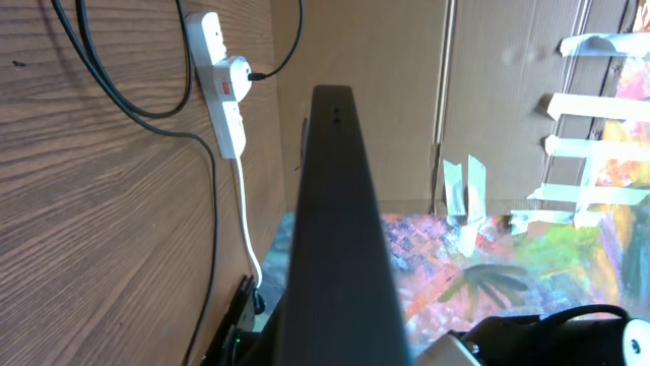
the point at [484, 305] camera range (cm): 112.5
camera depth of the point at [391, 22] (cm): 80.5
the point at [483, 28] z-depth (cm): 79.6
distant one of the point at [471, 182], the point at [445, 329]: point at [445, 329]
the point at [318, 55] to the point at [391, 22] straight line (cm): 19.6
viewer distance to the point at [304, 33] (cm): 82.9
